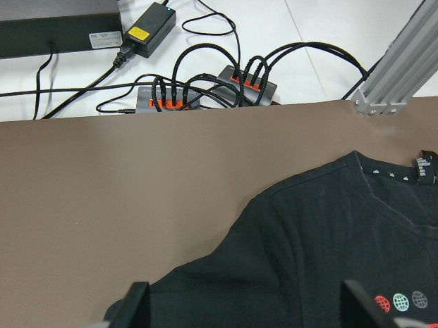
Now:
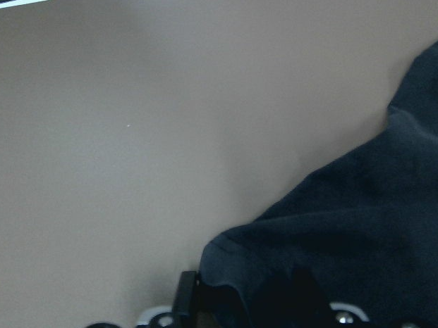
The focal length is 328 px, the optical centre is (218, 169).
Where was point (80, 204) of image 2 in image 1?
[41, 289]
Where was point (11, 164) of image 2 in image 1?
[1, 257]
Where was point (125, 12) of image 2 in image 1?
[90, 145]
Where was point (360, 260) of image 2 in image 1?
out of view
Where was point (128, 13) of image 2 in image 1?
[91, 146]
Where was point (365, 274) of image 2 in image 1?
out of view
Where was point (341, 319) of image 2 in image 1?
out of view
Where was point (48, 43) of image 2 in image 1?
[33, 163]
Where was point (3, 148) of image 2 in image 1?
out of view
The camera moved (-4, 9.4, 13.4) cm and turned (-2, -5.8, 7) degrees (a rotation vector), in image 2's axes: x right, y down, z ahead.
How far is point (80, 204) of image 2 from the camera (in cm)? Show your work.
Match in image 1: (41, 289)
Lens distortion: small
With the camera's turn undone = (41, 289) rotated by (2, 5.8, -7) degrees = (98, 289)
Parallax in y = 289 - 204 = 85 px
Pixels from centre = 289 - 169 = 120 px
Depth = (focal length × move down - pixels from centre × move ahead) / parallax = (328 × 9.4 - 120 × 13.4) / 85 = (3083.2 - 1608) / 85 = 1475.2 / 85 = 17.4 cm
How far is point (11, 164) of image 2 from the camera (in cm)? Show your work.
Match in image 1: (1, 257)
Lens distortion: small
With the camera's turn undone = (1, 257) rotated by (2, 5.8, -7) degrees = (58, 262)
Parallax in y = 262 - 164 = 98 px
Pixels from centre = 262 - 169 = 93 px
Depth = (focal length × move down - pixels from centre × move ahead) / parallax = (328 × 9.4 - 93 × 13.4) / 98 = (3083.2 - 1246.2) / 98 = 1837 / 98 = 18.7 cm
